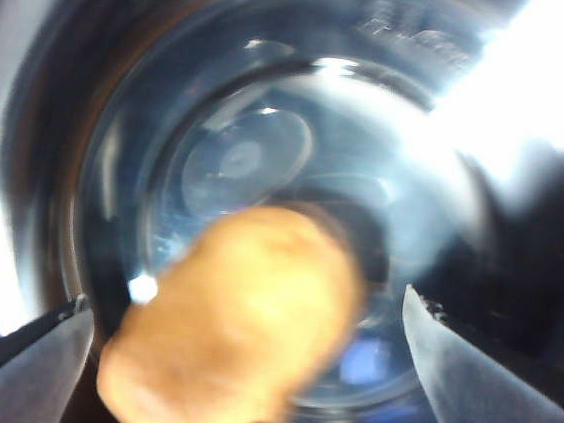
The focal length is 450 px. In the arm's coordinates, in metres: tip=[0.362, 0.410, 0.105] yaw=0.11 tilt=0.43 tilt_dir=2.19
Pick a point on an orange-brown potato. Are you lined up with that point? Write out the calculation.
Orange-brown potato: pixel (233, 323)
Going straight down, the gripper lands at: (251, 308)
Error right in the picture ≈ -0.002 m
Error up in the picture ≈ -0.001 m
Picture right, in the arm's axes = (cos(yaw), sin(yaw)) = (cos(0.11), sin(0.11)) = (0.994, 0.110)
Picture up, in the arm's axes = (-sin(yaw), cos(yaw)) = (-0.110, 0.994)
Move = error right × picture right + error up × picture up = -0.002 × (0.994, 0.110) + (-0.001) × (-0.110, 0.994) = (-0.002, -0.001) m
Goal = tip + move = (0.362, 0.410) + (-0.002, -0.001) = (0.360, 0.409) m
Distance to move = √((-0.002)² + (-0.001)²) = 0.002 m
Lined up (within 0.02 m)? 0.002 < 0.02, so yes
